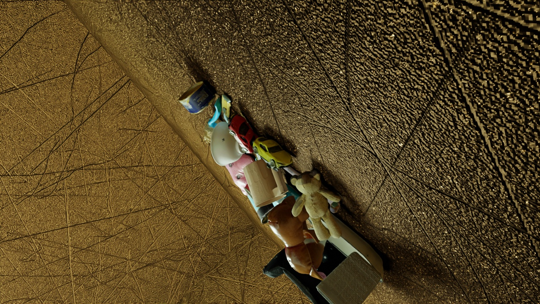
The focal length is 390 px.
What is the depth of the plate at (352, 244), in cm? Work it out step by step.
Opposite edges: (330, 237), (382, 280)
True span across the view ≈ 16.2 cm
Apparent span = sqrt((382 - 330)^2 + (280 - 237)^2) = 67 px
Depth = focal length * true span / apparent span = 390 * 16.2 / 67 = 94.3 cm
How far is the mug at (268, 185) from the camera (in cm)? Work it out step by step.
Opposite edges: (254, 161), (270, 203)
True span across the view ≈ 11.4 cm
Apparent span = sqrt((270 - 254)^2 + (203 - 161)^2) = 45 px
Depth = focal length * true span / apparent span = 390 * 11.4 / 45 = 98.8 cm
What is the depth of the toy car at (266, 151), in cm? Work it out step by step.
Opposite edges: (254, 139), (284, 167)
True span across the view ≈ 9.3 cm
Apparent span = sqrt((284 - 254)^2 + (167 - 139)^2) = 41 px
Depth = focal length * true span / apparent span = 390 * 9.3 / 41 = 88.5 cm
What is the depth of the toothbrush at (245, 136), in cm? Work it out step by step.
Opposite edges: (229, 121), (253, 153)
True span across the view ≈ 10.4 cm
Apparent span = sqrt((253 - 229)^2 + (153 - 121)^2) = 40 px
Depth = focal length * true span / apparent span = 390 * 10.4 / 40 = 101.4 cm
